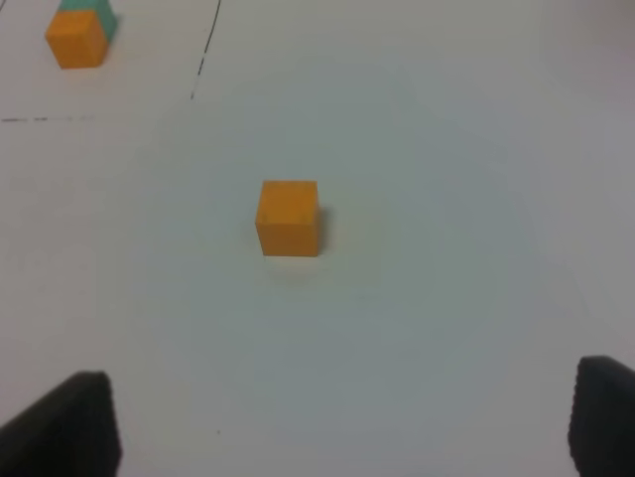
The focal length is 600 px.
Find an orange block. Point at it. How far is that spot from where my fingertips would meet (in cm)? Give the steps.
Where the fingertips would meet: pixel (338, 395), depth ≈ 12.0 cm
Orange block: pixel (289, 218), depth ≈ 41.0 cm
Ahead = object depth - fingertip depth = 41.0 - 12.0 = 29.0 cm
Right of the fingertips ≈ -2.3 cm
Down from the fingertips ≈ -4.7 cm
Total distance = √(ahead² + right² + down²) = √(29.0² + (-2.3)² + (-4.7)²) = 29.5 cm
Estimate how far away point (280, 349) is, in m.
0.393
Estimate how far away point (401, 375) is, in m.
0.375
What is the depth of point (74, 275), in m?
0.443
